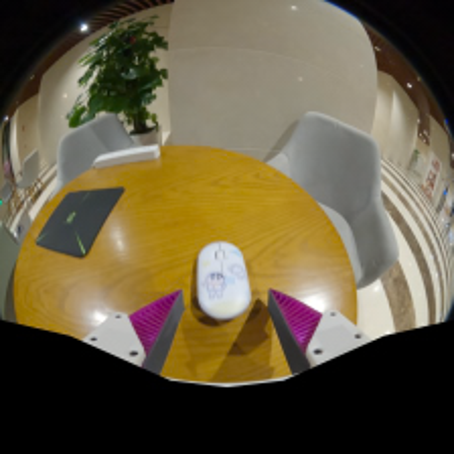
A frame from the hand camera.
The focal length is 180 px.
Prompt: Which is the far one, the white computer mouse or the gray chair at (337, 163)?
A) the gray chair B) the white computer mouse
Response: A

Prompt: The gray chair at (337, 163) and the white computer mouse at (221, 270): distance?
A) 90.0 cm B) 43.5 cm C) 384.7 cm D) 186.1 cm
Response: A

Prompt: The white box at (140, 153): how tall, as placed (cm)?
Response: 2.9 cm

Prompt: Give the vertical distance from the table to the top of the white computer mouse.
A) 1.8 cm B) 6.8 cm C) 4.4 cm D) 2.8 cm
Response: D

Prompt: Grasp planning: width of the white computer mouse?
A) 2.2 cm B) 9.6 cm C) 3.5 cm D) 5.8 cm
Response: D

